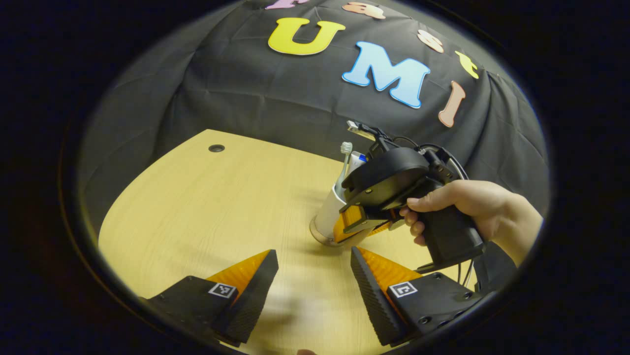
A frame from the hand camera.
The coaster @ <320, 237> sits 31.4 cm from the camera.
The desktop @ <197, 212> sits 26.0 cm from the camera.
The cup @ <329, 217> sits 29.3 cm from the camera.
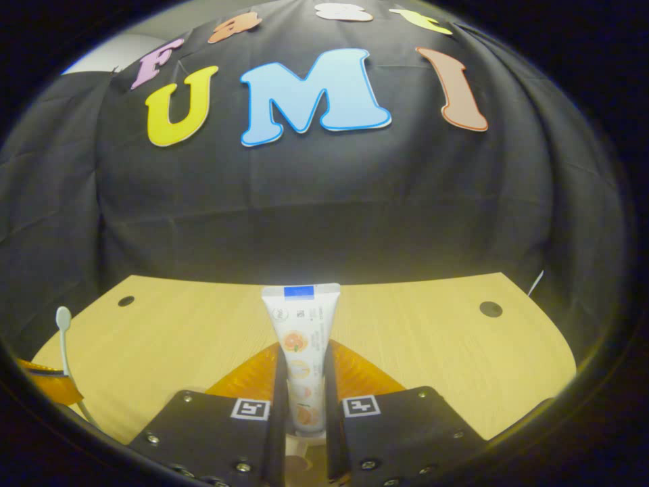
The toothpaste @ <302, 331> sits 11.2 cm from the camera.
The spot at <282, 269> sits 51.4 cm from the camera.
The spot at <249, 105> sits 41.8 cm from the camera.
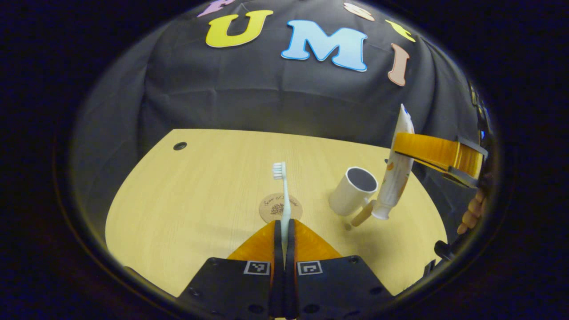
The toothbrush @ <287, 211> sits 14.7 cm from the camera.
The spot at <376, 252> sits 22.4 cm from the camera.
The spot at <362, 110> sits 65.9 cm from the camera.
